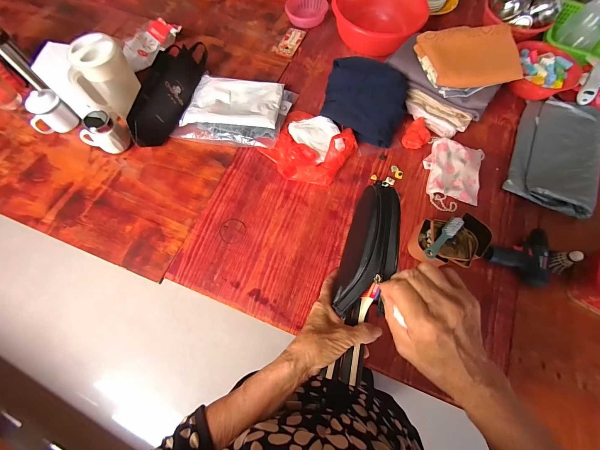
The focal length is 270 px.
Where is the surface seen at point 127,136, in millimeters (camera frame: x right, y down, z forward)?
(-547, -281, 856)

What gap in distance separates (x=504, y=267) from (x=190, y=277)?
87.1 cm

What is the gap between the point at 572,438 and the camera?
636 millimetres

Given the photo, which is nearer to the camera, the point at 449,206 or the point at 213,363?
the point at 449,206

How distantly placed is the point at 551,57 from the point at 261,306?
4.234ft

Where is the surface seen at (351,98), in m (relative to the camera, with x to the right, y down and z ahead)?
(0.164, -0.402, 0.864)

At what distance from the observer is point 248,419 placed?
290mm

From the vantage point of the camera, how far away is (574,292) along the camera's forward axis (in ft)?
2.353

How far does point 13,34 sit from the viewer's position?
1065 millimetres

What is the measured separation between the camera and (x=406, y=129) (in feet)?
3.018

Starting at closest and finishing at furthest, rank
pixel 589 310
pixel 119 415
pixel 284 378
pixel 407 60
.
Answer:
pixel 284 378, pixel 589 310, pixel 407 60, pixel 119 415

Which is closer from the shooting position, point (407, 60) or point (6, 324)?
point (407, 60)

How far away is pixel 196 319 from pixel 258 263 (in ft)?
2.102

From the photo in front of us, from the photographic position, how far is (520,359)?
0.688m

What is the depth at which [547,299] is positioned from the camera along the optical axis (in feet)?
2.423

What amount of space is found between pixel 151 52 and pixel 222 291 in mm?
932

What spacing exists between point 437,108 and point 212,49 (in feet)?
2.789

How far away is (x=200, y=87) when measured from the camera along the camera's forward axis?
37.28 inches

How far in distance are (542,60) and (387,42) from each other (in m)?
0.535

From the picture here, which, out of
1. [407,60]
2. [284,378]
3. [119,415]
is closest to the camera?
[284,378]

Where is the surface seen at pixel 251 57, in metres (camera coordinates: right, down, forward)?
(-0.189, -0.647, 1.052)

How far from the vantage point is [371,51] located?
3.399 ft

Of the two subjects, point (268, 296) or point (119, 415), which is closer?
point (268, 296)
